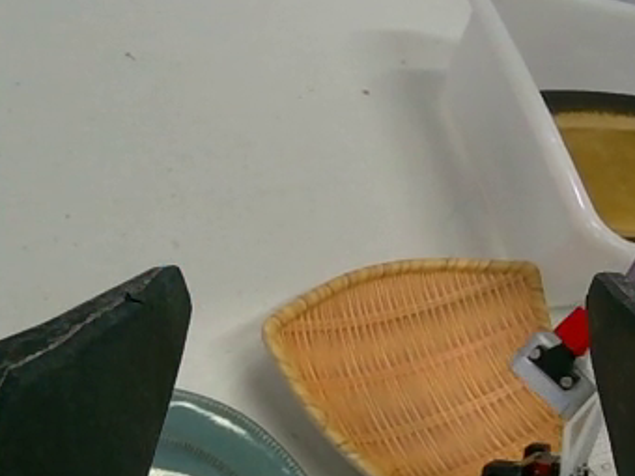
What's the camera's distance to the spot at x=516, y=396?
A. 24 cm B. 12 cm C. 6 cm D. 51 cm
D
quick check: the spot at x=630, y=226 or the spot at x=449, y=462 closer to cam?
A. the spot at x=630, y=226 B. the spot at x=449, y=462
B
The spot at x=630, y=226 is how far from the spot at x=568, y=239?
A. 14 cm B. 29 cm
A
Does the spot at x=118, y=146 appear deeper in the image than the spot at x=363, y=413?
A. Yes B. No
A
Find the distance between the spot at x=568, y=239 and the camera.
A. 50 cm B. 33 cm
A
